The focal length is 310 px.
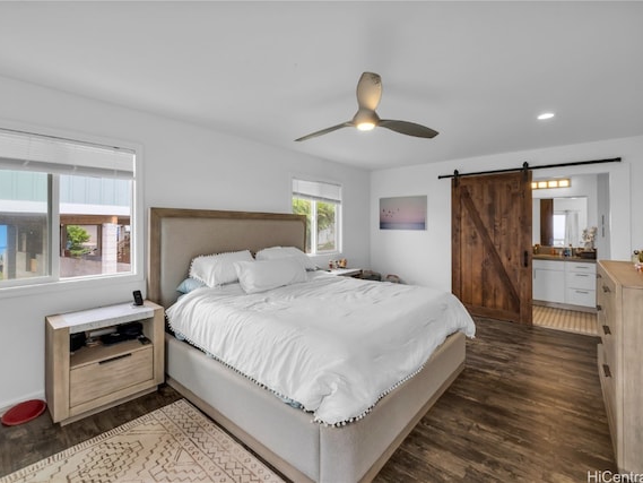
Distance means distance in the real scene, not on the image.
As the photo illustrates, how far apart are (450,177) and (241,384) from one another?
14.7 feet

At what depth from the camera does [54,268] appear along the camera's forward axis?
2.55 metres

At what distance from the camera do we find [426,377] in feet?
7.34

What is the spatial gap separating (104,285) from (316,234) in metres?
3.03

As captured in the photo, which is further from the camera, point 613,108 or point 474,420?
point 613,108

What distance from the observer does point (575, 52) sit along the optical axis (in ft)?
6.43

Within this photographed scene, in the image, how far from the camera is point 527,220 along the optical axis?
4.46 metres

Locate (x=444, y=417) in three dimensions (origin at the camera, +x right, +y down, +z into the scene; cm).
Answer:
(90, 129, 226)

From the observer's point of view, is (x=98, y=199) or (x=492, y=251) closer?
(x=98, y=199)

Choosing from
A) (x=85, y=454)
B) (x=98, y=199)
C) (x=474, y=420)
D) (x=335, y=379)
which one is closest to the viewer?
(x=335, y=379)

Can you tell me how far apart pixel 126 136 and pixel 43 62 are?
0.82 meters

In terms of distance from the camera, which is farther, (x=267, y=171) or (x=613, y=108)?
(x=267, y=171)

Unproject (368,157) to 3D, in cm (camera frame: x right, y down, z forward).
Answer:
(74, -132, 487)

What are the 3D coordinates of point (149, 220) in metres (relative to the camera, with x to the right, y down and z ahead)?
(-1.66, -0.21, 2.95)

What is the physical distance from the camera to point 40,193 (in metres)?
2.50

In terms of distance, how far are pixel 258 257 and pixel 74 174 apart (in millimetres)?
1866

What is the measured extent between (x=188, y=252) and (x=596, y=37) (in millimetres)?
3534

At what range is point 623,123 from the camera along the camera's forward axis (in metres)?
3.30

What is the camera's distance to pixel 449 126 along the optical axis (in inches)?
132

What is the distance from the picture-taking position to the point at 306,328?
1.91 meters

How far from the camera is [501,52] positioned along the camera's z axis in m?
1.97

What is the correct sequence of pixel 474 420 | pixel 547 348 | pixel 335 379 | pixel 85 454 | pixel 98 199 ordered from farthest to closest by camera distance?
pixel 547 348
pixel 98 199
pixel 474 420
pixel 85 454
pixel 335 379

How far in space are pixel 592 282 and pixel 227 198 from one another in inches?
220
